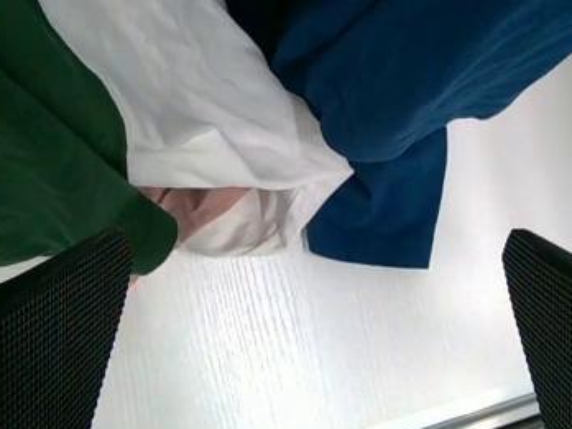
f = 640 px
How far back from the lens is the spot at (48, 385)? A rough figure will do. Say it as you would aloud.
eleven centimetres
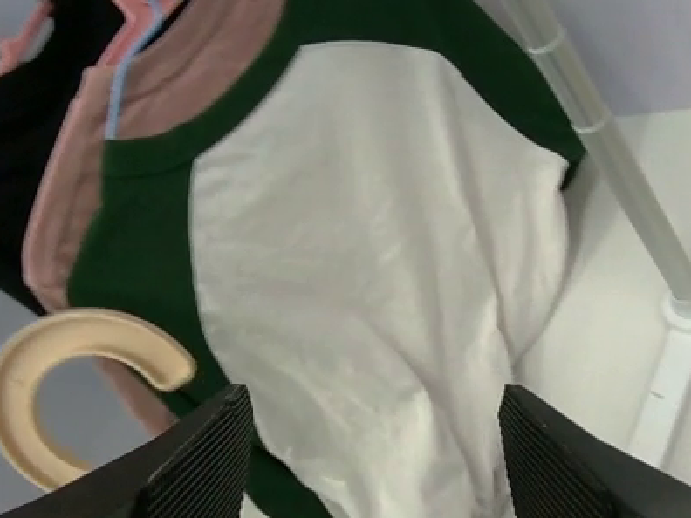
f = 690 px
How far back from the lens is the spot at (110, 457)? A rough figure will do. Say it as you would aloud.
eighty-six centimetres
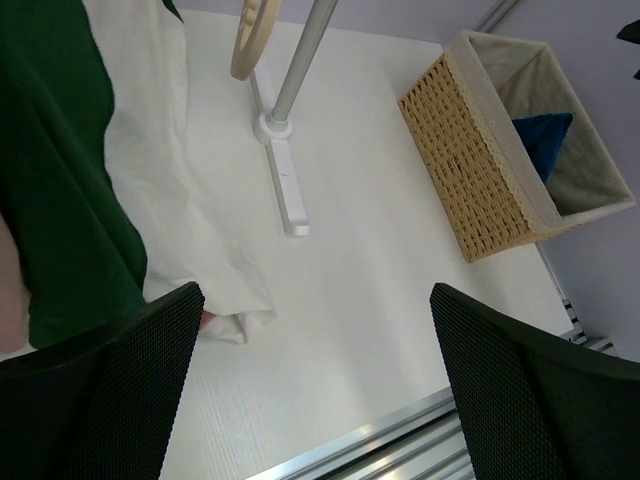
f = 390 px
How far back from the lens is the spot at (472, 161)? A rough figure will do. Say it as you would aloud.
sixty-five centimetres
